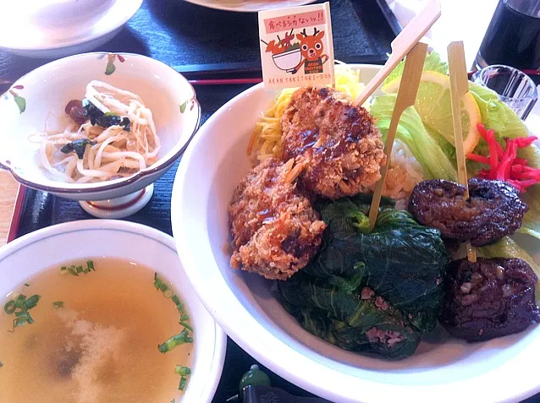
The true width of the fried chicken piece at (272, 223) is 6.1 cm.
Looking at the lemon slice at (443, 108) and the wooden skewer stick at (456, 117), the camera sits closer to the wooden skewer stick.
Of the enoki mushroom salad at (100, 138) and the fried chicken piece at (272, 223), nearest the camera position is the fried chicken piece.
End to end, the lemon slice at (443, 108) spans about 6.0 cm.
